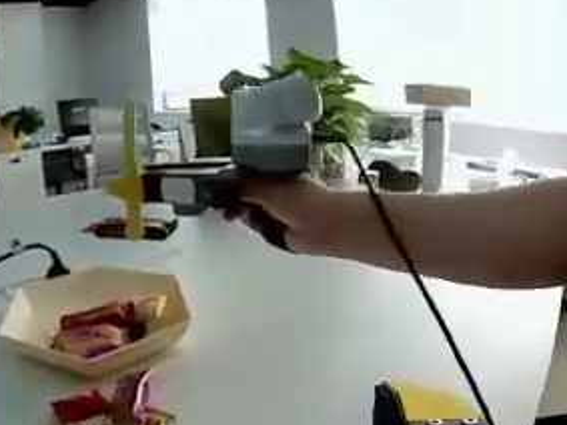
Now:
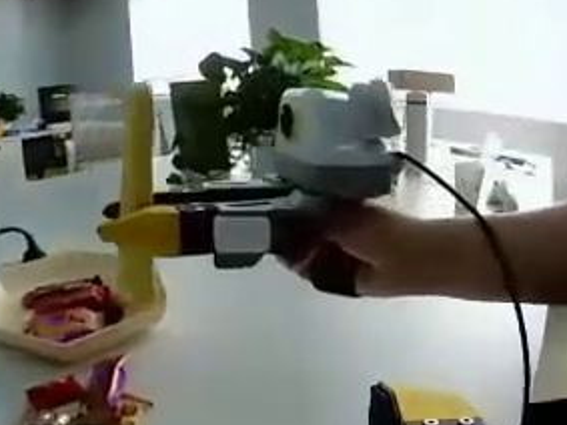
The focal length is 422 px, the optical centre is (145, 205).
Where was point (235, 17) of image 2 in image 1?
[254, 33]
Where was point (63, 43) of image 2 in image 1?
[82, 56]
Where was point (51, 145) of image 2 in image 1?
[70, 158]
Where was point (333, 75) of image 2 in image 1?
[351, 92]
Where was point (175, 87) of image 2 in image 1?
[195, 103]
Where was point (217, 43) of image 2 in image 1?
[236, 59]
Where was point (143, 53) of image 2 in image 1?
[161, 67]
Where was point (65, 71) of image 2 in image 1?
[84, 84]
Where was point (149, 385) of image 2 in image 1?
[171, 399]
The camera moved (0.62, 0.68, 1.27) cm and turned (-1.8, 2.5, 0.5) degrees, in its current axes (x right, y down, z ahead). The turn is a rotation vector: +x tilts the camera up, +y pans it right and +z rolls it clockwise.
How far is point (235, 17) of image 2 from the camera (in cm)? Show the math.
Match in image 1: (254, 33)
Lens distortion: too large to triangulate
Estimated depth: about 299.4 cm
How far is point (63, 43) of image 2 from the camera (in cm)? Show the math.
Match in image 1: (82, 56)
Lens distortion: too large to triangulate
Estimated depth: about 511.0 cm
